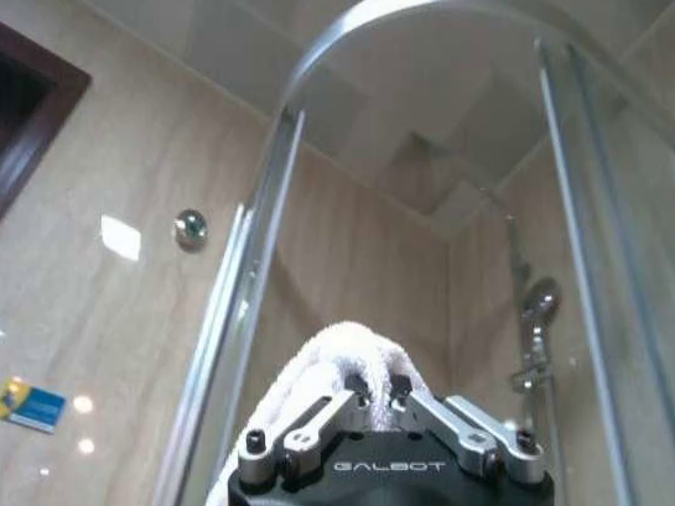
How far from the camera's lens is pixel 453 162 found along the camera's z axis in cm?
149.7

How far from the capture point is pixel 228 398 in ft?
2.199

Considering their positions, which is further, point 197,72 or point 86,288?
point 197,72

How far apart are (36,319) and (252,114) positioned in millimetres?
871

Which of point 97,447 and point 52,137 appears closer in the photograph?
point 97,447

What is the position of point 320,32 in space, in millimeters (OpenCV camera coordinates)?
(-56, -544, 1315)

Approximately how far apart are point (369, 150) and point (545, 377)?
0.868 metres

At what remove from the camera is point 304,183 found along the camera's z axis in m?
1.573

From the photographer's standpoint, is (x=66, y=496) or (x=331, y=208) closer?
(x=66, y=496)

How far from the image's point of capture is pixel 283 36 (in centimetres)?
134.6

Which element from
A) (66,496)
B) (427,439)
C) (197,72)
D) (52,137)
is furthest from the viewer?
(197,72)

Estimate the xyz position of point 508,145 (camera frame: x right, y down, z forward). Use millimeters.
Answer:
(635, -301, 1453)

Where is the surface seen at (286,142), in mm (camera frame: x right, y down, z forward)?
(-124, -206, 996)

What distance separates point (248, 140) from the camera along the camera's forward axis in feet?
4.943

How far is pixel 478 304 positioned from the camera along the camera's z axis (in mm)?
1521

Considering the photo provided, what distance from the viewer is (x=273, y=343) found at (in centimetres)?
125.4

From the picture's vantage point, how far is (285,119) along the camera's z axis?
1063 millimetres

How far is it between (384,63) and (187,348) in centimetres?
91.0

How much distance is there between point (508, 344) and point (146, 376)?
109.8 centimetres

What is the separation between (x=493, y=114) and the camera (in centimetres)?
138.2

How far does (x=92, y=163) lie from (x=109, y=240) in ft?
0.645

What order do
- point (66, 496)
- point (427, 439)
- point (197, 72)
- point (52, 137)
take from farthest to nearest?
point (197, 72), point (52, 137), point (66, 496), point (427, 439)

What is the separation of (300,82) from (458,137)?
0.728m
